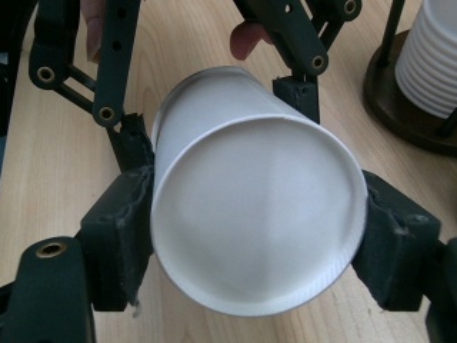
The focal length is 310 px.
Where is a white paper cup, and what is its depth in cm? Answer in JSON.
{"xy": [259, 213], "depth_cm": 7.6}
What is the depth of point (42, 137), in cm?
25.1
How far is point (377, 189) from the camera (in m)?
0.08
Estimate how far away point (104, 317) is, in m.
0.17
